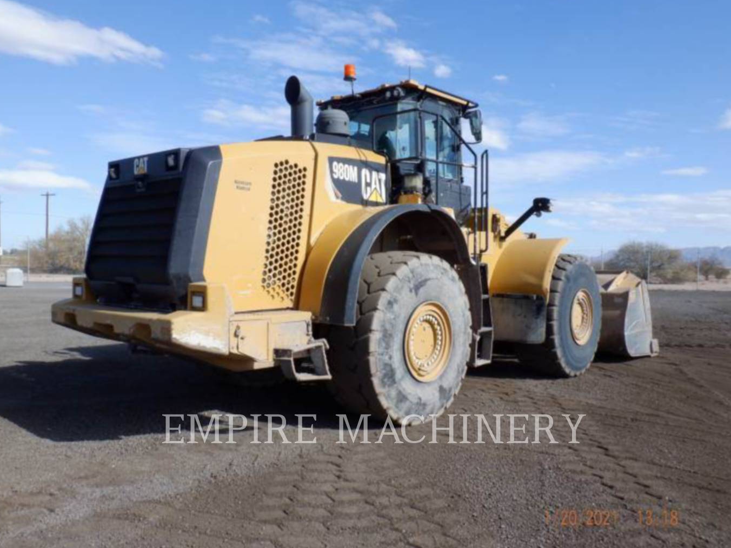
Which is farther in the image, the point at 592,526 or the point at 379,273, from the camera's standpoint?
the point at 379,273

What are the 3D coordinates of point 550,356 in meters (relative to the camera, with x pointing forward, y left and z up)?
(6.96, -2.02, -0.91)

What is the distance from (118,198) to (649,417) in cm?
478

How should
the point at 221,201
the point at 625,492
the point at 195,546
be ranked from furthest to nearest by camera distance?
the point at 221,201 → the point at 625,492 → the point at 195,546

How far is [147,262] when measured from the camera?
461 cm

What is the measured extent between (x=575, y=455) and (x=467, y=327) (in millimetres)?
1510

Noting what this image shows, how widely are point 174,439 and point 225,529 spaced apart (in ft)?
5.43

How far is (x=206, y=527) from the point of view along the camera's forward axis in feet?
10.5

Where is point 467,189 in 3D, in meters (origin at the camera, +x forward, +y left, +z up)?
(7.00, -1.13, 0.92)

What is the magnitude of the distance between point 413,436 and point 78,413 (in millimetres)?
2824

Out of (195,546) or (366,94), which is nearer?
(195,546)

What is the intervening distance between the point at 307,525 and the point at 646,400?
4.19m

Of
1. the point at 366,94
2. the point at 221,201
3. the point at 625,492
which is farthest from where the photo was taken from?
the point at 366,94

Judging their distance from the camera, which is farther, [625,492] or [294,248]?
[294,248]

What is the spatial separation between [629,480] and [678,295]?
931 inches

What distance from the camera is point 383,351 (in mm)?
4658

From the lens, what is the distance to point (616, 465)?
13.7 feet

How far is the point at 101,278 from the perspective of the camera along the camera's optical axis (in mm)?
5111

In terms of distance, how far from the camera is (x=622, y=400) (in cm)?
613

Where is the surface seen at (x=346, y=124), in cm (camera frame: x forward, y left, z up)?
(564, 17, 133)

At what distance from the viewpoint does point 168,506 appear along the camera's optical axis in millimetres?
3442

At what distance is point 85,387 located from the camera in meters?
6.32

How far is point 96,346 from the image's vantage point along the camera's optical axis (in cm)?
937
